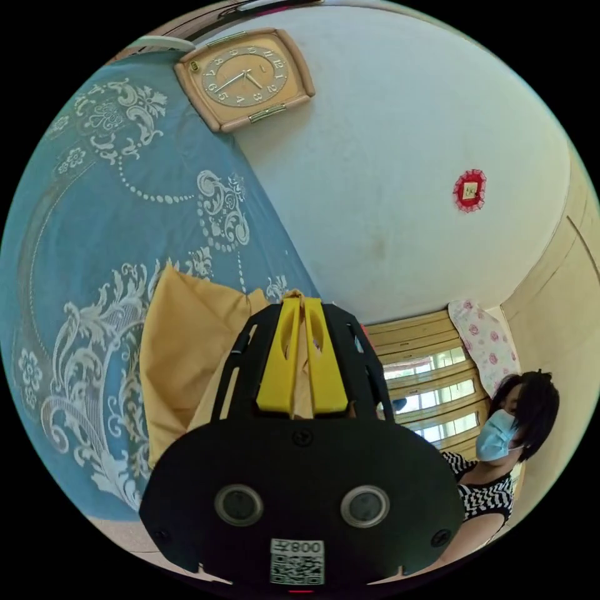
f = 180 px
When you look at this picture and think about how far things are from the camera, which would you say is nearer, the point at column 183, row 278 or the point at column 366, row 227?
the point at column 183, row 278

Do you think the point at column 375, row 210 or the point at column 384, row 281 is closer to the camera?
the point at column 375, row 210

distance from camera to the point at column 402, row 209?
29.1 inches

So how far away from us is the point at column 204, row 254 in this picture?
13.0 inches

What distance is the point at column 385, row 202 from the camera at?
28.4 inches

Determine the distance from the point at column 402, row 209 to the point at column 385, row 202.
4.3 inches

